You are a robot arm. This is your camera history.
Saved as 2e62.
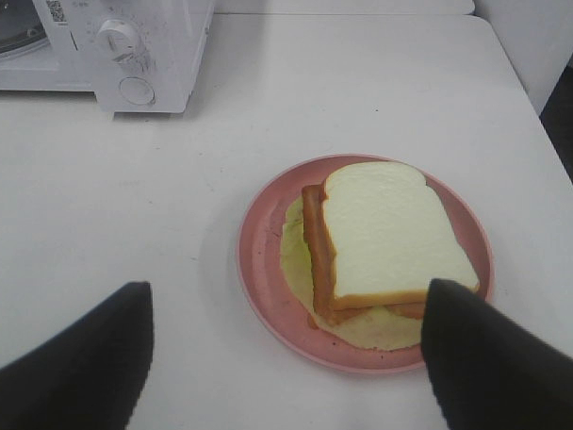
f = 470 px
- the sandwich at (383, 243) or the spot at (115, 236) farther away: the spot at (115, 236)
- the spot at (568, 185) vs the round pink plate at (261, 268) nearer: the round pink plate at (261, 268)
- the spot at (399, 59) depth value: 61.1 cm
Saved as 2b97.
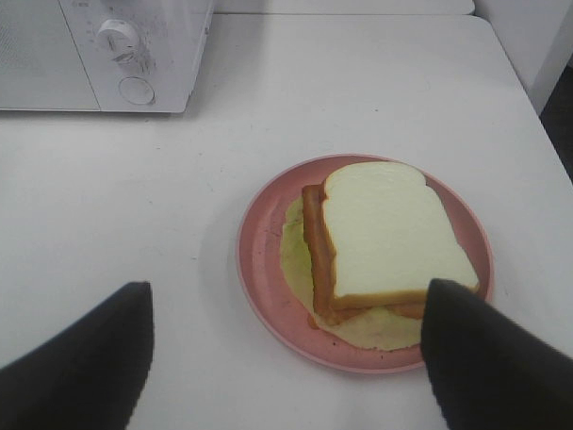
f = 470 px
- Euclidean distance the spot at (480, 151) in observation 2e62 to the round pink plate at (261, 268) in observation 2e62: 27.4 cm
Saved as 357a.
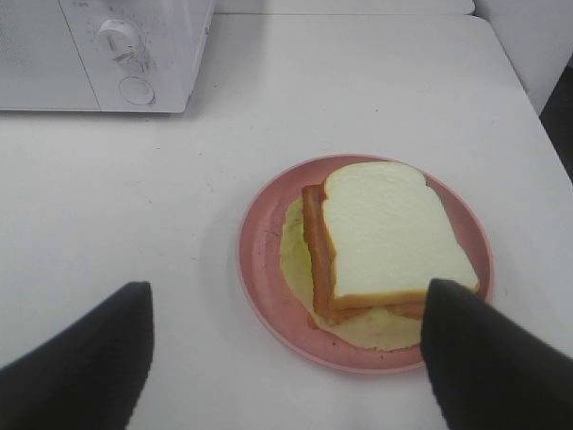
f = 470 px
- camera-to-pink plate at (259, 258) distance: 40.1 cm
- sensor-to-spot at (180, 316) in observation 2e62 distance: 38.0 cm
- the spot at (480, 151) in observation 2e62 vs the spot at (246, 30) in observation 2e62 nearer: the spot at (480, 151) in observation 2e62
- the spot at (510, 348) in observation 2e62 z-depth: 8.5 cm
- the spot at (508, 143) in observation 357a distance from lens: 50.9 cm
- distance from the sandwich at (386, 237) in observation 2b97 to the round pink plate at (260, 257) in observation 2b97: 10.7 cm
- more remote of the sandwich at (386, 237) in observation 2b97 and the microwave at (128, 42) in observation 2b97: the microwave
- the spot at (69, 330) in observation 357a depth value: 9.3 cm
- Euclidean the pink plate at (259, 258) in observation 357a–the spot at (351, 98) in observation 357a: 25.8 cm
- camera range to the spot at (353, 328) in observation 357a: 35.6 cm
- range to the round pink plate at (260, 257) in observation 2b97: 40.2 cm
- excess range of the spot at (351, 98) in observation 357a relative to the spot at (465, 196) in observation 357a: 9.8 cm
